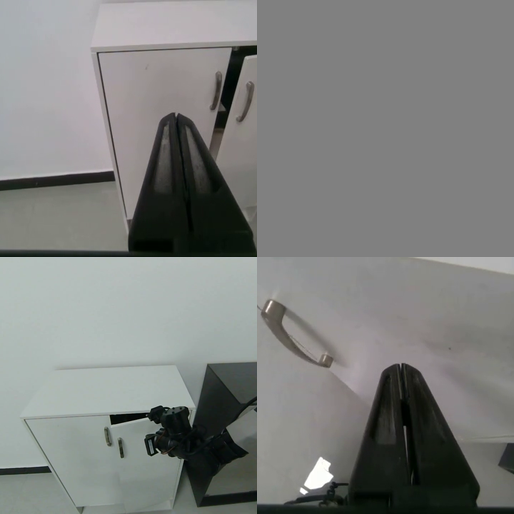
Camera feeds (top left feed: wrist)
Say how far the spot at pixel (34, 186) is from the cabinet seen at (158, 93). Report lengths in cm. The estimated distance from the cabinet seen at (158, 93) to the spot at pixel (34, 186) is 95.0 cm.
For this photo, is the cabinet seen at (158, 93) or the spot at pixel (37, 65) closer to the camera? Looking at the cabinet seen at (158, 93) and the spot at pixel (37, 65), what sits nearer the lens is the cabinet seen at (158, 93).
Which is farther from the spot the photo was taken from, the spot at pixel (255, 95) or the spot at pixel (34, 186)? Between the spot at pixel (255, 95) and the spot at pixel (34, 186), the object deeper in the scene is the spot at pixel (34, 186).
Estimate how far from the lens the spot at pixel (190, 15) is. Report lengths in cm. The spot at pixel (190, 15) has a depth from the camera of 54.2 cm.
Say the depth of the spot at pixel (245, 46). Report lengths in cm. The camera is separated from the spot at pixel (245, 46) by 45.3 cm.
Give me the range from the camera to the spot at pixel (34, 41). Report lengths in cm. The spot at pixel (34, 41) appears at a camera distance of 74.3 cm.
